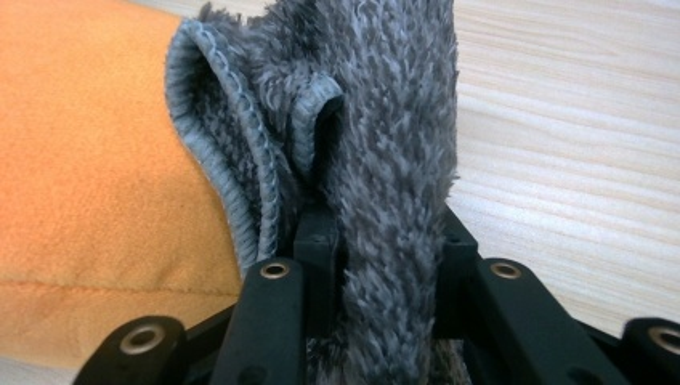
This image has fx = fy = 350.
3D dist the surface at x=254, y=289 to the surface at x=648, y=188 ... 199mm.
the surface at x=254, y=289 depth estimate ... 65mm.
how much farther the surface at x=648, y=188 is than the surface at x=148, y=289 ... 63mm.
measured depth of the surface at x=234, y=212 ... 93mm.
distance from camera to the surface at x=494, y=241 ... 162mm.
the surface at x=250, y=292 observed depth ... 64mm.
